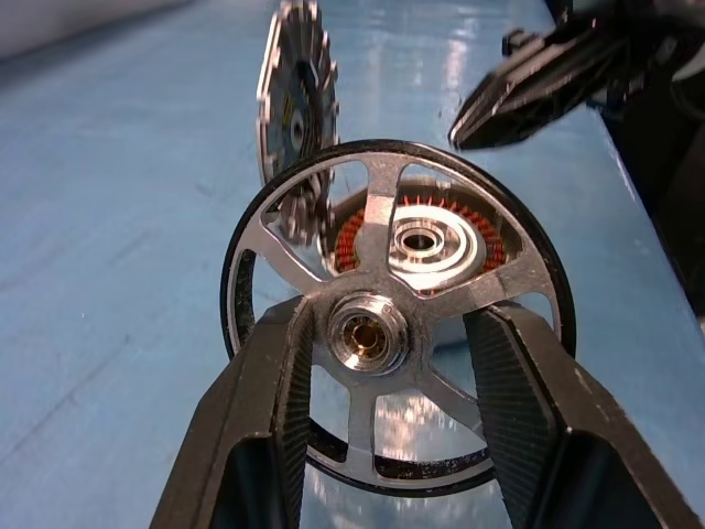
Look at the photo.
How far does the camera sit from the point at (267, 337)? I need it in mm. 77
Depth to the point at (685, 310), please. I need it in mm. 246
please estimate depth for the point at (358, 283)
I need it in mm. 93
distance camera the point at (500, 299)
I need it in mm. 88
